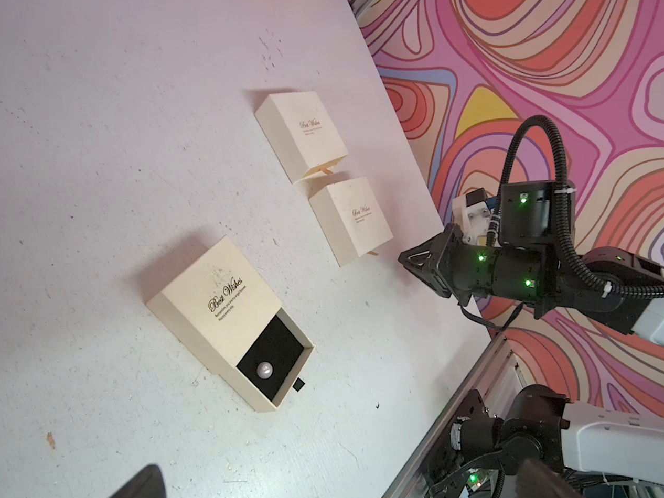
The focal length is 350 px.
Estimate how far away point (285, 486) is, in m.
0.319
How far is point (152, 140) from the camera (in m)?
0.325
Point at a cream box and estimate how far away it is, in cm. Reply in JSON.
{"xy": [346, 207], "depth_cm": 43.8}
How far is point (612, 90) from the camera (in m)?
0.538
